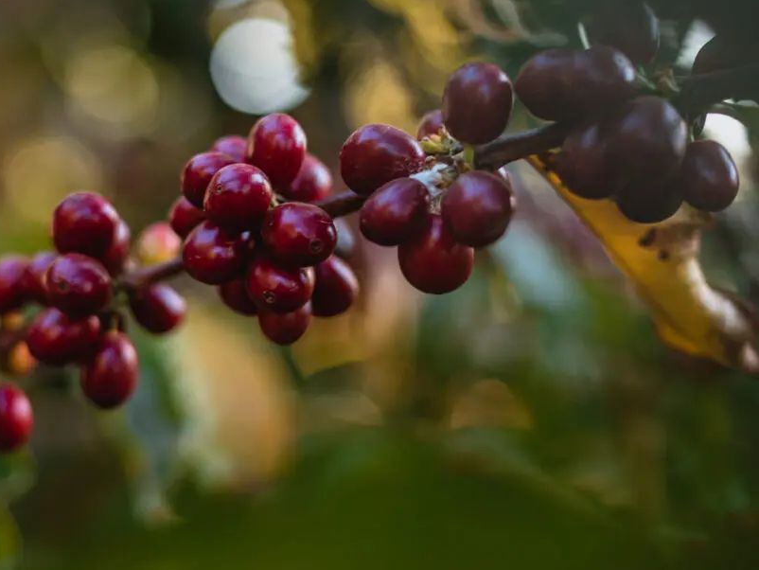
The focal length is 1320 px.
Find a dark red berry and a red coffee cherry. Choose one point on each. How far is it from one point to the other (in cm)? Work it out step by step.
Dark red berry: at (477, 102), depth ≈ 22.9 cm
Red coffee cherry: at (111, 371), depth ≈ 27.4 cm
Gap in the image plane ≈ 8.6 cm
Depth gap = 27.4 − 22.9 = 4.5 cm
Distance = √(gap in the image plane² + depth gap²) = √(8.6² + 4.5²) = 9.7 cm
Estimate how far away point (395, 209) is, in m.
0.230
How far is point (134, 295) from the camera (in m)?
0.278
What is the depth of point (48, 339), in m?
0.267
